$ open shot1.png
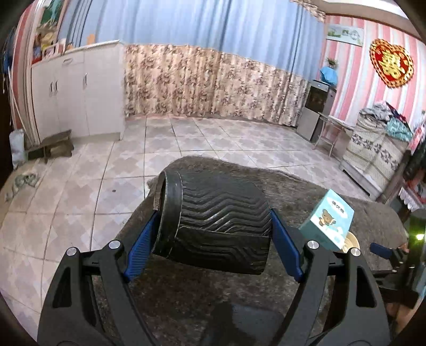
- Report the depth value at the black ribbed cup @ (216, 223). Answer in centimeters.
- 8.8 cm.
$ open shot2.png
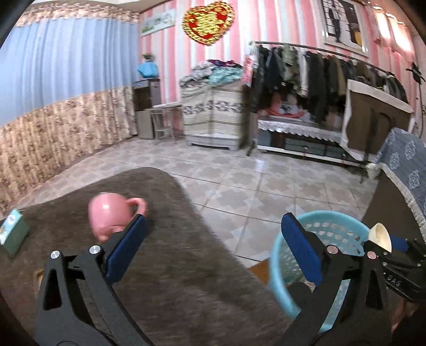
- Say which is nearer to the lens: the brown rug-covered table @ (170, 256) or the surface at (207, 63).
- The brown rug-covered table @ (170, 256).
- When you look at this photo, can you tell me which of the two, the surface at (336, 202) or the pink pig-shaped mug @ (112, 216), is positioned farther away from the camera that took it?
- The surface at (336, 202).
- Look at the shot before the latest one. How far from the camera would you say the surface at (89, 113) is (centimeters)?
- 107.9 cm.
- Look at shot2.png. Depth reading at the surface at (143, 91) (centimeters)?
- 232.1 cm.
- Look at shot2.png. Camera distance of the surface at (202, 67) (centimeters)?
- 174.5 cm.
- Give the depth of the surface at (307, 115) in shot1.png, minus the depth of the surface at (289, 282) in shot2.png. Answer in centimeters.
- 196.6 cm.
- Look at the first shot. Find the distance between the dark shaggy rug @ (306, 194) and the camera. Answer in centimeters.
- 29.3 cm.
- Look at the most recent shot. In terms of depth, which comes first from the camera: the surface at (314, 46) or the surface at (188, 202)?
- The surface at (188, 202).
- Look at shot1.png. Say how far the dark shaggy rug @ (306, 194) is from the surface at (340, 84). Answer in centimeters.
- 281.2 cm.
